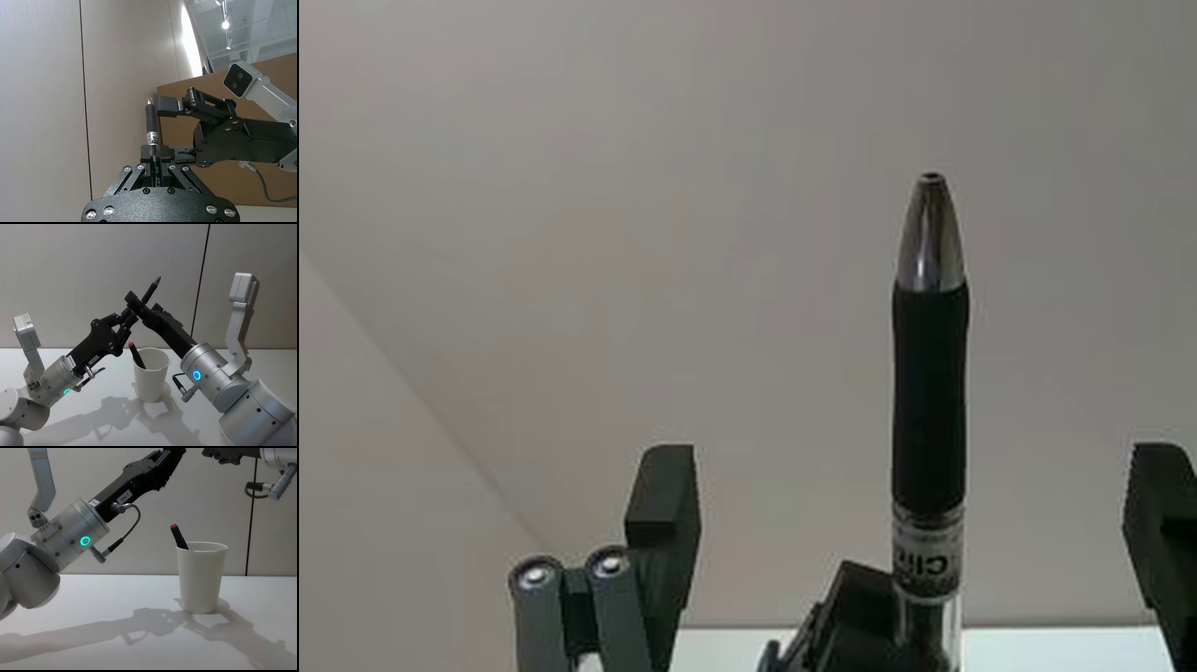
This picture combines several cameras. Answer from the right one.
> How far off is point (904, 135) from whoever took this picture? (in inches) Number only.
17.8
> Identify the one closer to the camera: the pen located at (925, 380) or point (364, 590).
pen located at (925, 380)
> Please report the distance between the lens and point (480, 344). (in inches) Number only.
32.5
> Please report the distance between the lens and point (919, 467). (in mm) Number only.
161
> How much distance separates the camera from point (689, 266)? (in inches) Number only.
23.9
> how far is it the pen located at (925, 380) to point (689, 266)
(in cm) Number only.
45.9
